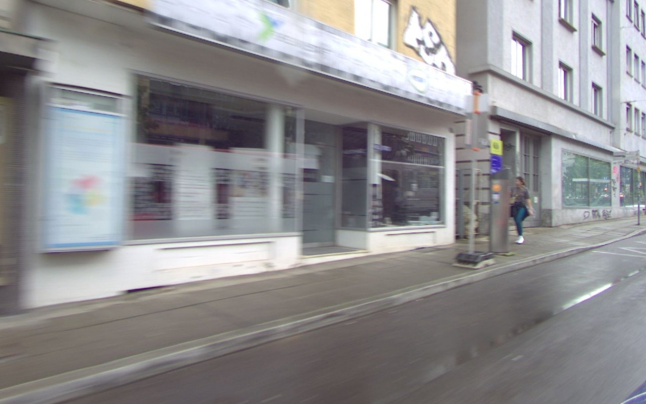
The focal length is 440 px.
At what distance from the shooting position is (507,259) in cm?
907

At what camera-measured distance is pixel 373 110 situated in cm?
914

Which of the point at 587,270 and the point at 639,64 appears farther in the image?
the point at 639,64

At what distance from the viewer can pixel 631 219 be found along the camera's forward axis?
20.5m

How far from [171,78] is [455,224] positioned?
8123 mm

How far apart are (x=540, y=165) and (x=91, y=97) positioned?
15333mm

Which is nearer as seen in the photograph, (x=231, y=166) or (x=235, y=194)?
(x=231, y=166)

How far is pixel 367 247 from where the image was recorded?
29.8ft

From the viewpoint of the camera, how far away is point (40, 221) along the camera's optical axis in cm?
474

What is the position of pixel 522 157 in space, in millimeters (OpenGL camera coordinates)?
(6457, 1411, -15137)

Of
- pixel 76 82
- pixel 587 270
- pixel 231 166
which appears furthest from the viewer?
pixel 587 270

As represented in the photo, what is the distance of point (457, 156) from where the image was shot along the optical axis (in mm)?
13682

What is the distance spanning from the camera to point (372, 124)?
30.9 feet

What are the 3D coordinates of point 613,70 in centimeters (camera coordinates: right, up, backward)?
(1382, 609, -2249)

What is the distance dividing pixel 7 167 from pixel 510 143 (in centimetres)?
1385

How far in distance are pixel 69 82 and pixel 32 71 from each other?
41 centimetres

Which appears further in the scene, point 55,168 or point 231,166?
point 231,166

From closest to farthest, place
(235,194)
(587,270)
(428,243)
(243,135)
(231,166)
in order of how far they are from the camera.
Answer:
(231,166) → (235,194) → (587,270) → (428,243) → (243,135)

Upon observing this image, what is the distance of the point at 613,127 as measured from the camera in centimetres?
2241

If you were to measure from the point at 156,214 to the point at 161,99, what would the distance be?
1581 mm

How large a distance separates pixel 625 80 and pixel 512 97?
1261cm

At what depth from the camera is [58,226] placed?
4673mm

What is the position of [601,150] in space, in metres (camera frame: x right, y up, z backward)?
(11.93, 2.15, -20.35)
